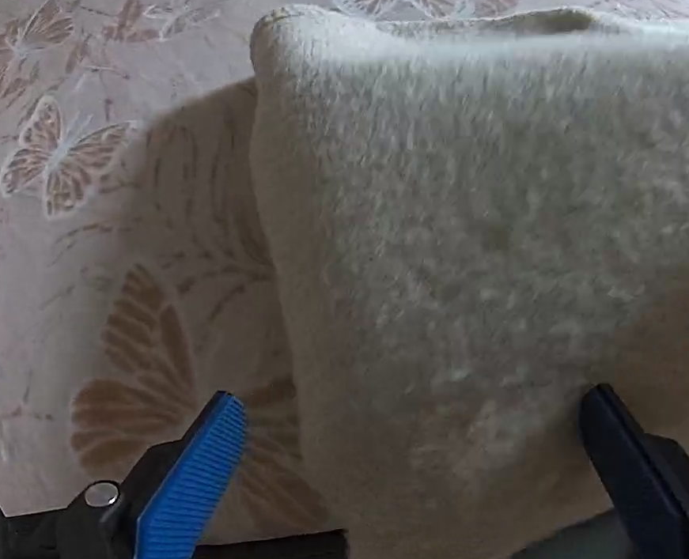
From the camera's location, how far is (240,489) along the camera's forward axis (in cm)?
19.5

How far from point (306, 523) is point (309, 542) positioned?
0.033 feet

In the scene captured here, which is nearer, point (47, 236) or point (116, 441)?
point (116, 441)

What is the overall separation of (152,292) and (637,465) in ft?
0.704

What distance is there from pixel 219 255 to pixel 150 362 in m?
0.061

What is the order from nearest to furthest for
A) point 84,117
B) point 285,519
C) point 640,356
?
point 640,356 → point 285,519 → point 84,117

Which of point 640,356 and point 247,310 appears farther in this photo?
point 247,310

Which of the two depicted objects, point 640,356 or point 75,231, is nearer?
point 640,356

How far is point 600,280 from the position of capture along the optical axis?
11.2cm

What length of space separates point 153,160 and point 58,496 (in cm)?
18.7

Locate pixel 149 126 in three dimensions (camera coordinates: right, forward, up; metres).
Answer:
(-0.121, 0.271, 0.090)

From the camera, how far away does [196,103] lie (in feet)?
0.903

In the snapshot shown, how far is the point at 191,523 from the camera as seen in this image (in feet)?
0.280

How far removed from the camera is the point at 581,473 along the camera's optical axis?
113 millimetres

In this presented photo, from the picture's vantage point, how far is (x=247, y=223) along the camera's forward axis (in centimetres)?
23.9

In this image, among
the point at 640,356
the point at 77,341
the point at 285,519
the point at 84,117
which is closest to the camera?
the point at 640,356

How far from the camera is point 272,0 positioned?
1.031 feet

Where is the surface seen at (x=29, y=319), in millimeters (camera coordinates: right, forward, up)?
(-173, 225, -23)

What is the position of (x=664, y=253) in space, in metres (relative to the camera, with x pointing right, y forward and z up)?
(0.083, 0.107, 0.006)

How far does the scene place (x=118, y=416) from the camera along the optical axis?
0.675 ft

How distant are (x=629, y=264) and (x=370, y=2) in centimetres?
28.3

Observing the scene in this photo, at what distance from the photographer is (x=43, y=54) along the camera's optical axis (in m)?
0.319

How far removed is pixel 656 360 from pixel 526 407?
3.7 centimetres
